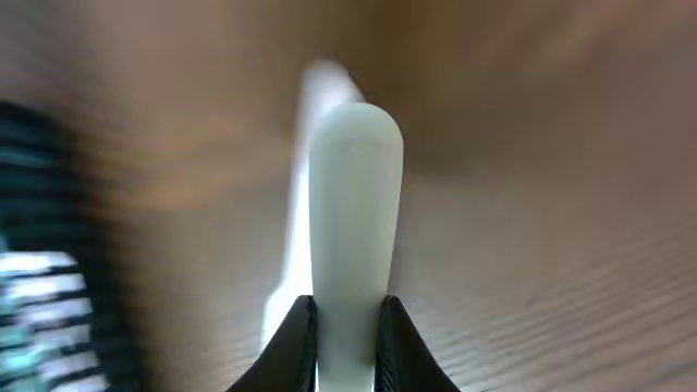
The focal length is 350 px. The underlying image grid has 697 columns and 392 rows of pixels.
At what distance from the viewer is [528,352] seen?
0.187m

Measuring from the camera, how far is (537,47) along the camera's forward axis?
0.183m

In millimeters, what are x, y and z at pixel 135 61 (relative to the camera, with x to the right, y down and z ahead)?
(-127, -80, 212)

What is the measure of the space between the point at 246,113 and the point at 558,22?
0.174 m

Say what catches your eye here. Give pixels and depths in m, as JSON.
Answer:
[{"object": "fork", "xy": [355, 196], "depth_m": 0.087}]

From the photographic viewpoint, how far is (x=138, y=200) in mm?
213

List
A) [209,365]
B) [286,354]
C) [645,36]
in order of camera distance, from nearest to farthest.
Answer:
[286,354], [645,36], [209,365]

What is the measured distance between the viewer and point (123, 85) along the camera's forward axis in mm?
213

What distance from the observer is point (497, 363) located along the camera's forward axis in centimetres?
18.9

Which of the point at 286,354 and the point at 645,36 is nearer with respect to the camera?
the point at 286,354

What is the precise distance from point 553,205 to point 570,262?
0.103ft

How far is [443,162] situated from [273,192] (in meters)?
0.096

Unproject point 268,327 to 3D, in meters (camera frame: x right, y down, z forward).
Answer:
(-0.045, 0.077, 0.205)

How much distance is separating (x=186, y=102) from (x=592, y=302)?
0.820ft

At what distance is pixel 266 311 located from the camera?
0.205 m

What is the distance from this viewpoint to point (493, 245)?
18.8cm

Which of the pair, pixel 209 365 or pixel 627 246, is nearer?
pixel 627 246

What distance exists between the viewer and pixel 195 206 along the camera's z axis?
20.9 centimetres
